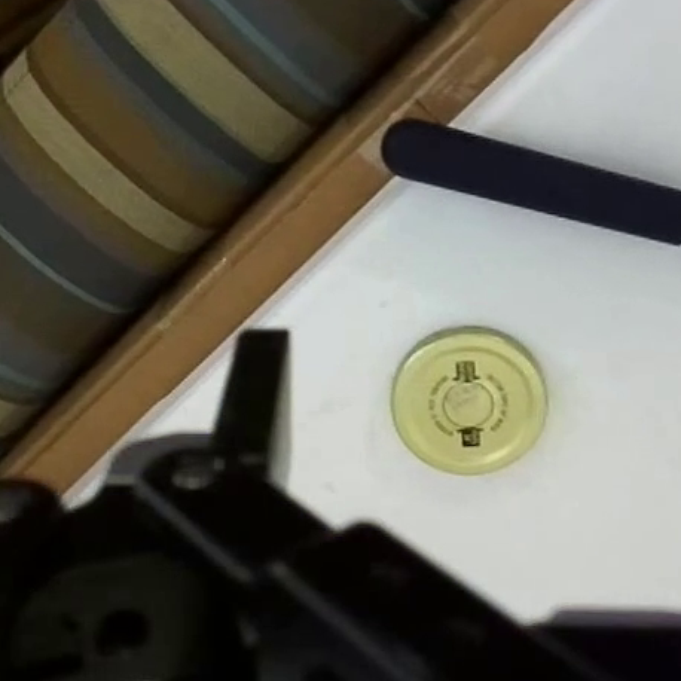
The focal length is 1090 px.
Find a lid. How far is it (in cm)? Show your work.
Position in the image: (469, 384)
Edges: (393, 400), (546, 400)
Size in pixels = 546 - 393 = 153 px
Physical size: about 6.5 cm
Distance = focal length * physical size / size in pixels = 1090 * 6.5 / 153 = 46.3 cm
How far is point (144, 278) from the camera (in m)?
0.514
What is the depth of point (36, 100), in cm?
49.4
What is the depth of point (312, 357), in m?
0.470
